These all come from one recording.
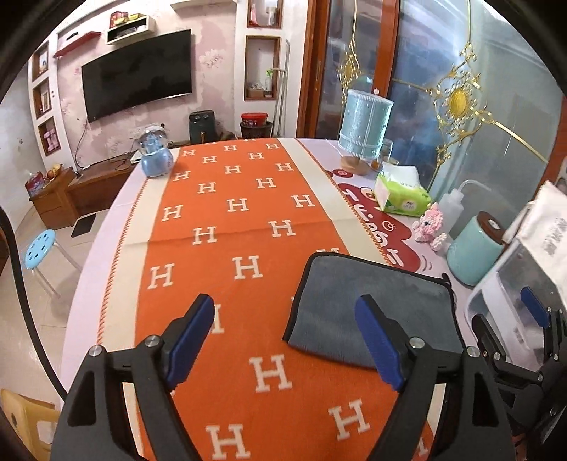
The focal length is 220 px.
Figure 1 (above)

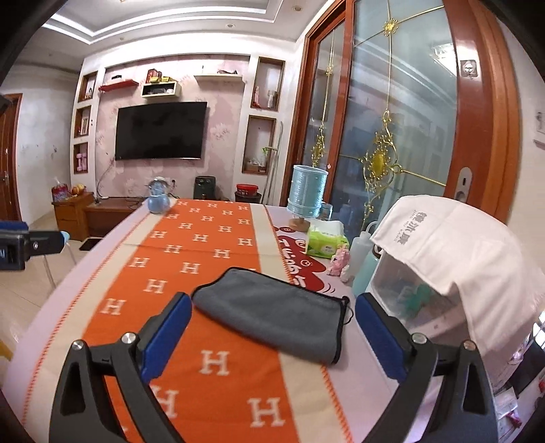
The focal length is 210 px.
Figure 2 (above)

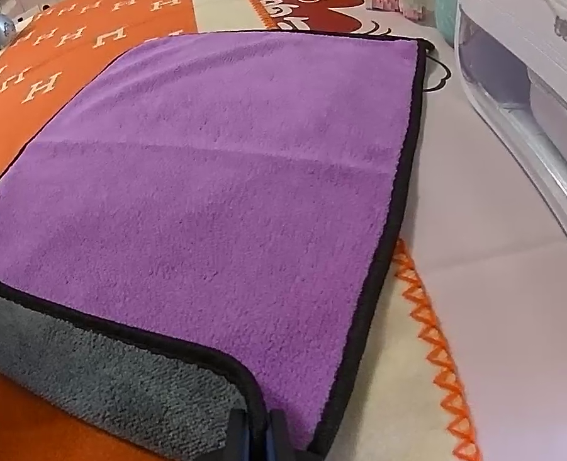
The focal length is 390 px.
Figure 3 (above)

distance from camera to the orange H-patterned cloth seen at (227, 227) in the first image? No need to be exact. 16 in
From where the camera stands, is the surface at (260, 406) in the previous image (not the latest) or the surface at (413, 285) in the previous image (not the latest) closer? the surface at (260, 406) in the previous image (not the latest)
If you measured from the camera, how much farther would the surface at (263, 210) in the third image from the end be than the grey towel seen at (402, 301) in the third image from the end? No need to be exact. 6 in
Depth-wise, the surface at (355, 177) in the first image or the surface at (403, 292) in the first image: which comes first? the surface at (403, 292) in the first image
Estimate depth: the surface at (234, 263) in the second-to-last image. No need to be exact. 22 in
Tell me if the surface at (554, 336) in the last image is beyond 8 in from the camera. no
